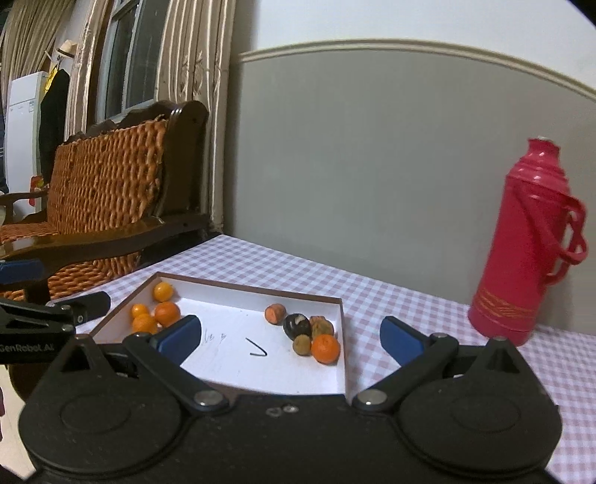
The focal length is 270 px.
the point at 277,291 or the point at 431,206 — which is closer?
the point at 277,291

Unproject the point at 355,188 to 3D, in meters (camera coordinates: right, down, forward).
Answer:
(0.148, -0.148, 0.628)

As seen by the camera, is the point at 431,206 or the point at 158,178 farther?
the point at 158,178

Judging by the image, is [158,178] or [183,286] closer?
[183,286]

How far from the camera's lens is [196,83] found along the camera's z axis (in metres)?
0.71

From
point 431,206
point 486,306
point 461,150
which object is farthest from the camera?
point 431,206

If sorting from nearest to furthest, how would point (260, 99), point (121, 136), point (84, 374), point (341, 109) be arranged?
point (84, 374)
point (341, 109)
point (260, 99)
point (121, 136)

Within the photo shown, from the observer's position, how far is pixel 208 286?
459 mm

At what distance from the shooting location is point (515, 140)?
0.40 m

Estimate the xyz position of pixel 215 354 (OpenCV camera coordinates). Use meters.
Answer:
(-0.106, 0.142, 0.356)

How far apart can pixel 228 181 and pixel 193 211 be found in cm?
14.5

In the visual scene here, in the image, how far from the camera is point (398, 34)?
46.9 cm

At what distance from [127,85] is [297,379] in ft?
5.50

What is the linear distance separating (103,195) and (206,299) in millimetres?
726

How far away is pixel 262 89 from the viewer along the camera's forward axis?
0.68 meters

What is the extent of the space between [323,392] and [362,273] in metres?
0.41

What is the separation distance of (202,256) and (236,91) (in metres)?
0.50

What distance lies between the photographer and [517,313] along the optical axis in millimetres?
360

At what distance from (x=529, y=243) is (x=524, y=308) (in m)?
0.12

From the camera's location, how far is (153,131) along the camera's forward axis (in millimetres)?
698

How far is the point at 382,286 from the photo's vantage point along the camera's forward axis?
0.59 m

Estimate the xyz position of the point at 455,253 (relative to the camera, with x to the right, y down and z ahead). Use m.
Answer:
(0.362, 0.004, 0.540)

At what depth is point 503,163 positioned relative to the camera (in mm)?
431
